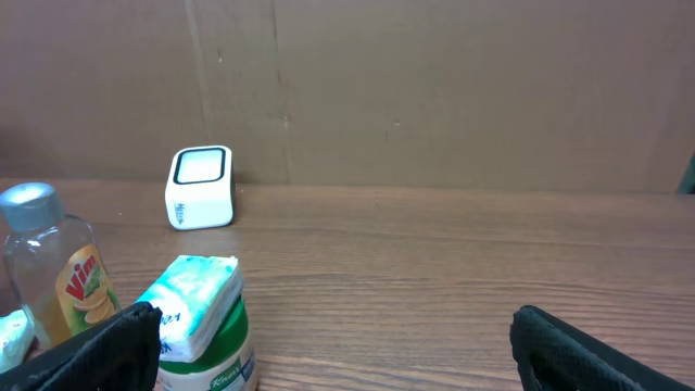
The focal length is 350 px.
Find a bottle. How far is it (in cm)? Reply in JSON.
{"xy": [49, 270], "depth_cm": 25.0}
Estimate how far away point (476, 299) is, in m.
0.367
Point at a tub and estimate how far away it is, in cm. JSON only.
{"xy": [228, 345], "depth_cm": 23.3}
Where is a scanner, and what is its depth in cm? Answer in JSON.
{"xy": [201, 187], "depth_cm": 49.4}
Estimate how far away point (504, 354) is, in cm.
30.4
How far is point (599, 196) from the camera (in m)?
0.578
